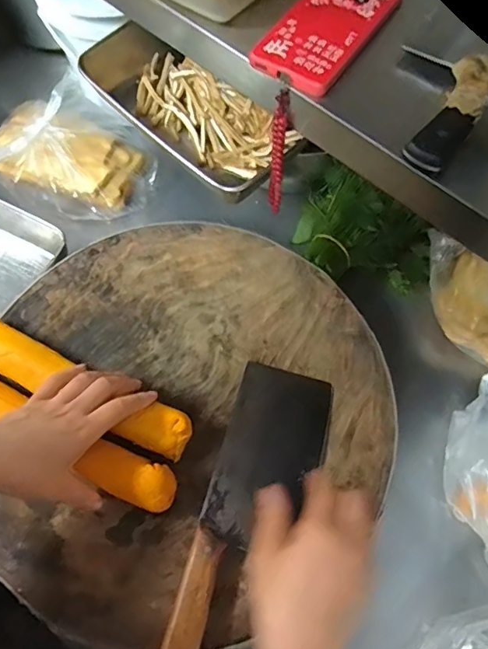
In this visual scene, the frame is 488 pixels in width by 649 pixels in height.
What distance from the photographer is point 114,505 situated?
48.1cm

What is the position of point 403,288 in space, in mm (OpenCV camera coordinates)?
(216, -48, 655)

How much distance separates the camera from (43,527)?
473mm

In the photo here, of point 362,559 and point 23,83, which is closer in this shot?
point 362,559

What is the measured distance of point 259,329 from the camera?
557 mm

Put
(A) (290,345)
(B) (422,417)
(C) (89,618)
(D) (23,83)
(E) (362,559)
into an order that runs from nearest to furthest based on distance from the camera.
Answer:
1. (E) (362,559)
2. (C) (89,618)
3. (A) (290,345)
4. (B) (422,417)
5. (D) (23,83)

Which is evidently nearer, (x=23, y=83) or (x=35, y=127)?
(x=35, y=127)

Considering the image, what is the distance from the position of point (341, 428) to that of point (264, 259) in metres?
0.22

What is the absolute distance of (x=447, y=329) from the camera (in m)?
0.60

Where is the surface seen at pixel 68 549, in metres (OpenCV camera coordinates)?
(-0.172, 0.221, 0.465)

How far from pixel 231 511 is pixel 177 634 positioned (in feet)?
0.37

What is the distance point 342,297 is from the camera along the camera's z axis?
0.58 meters

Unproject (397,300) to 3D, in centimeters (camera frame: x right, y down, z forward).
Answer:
(20.9, -3.2, 65.7)

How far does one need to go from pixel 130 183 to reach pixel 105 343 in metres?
0.27

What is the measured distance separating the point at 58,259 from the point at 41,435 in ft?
0.88

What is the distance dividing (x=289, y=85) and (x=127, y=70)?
299mm

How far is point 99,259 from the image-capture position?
1.937ft

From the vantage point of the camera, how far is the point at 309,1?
44.8 cm

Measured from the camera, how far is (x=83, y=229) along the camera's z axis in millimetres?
707

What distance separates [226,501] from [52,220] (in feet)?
1.52

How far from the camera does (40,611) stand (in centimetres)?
44.2

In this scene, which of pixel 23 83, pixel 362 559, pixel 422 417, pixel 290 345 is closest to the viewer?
pixel 362 559

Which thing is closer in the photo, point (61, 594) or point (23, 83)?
point (61, 594)
